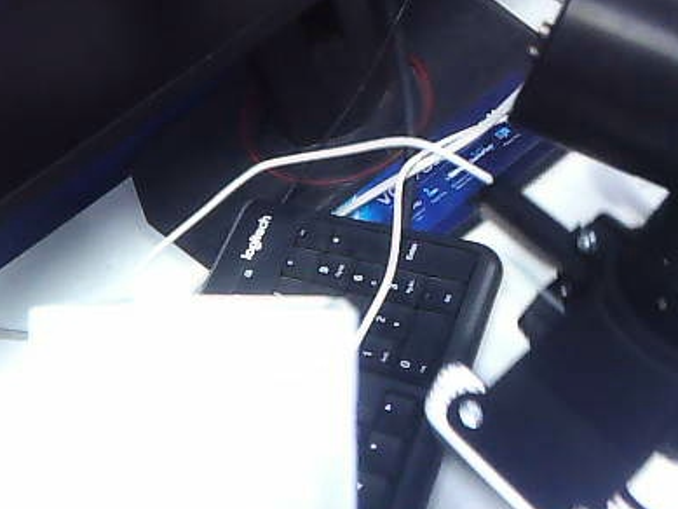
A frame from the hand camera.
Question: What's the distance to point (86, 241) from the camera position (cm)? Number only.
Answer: 49.1

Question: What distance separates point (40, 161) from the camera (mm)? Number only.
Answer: 333

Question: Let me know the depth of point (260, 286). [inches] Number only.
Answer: 15.8

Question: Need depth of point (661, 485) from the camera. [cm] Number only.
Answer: 35.3

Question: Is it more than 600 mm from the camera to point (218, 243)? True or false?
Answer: False.

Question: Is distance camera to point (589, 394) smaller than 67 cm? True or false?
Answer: True.

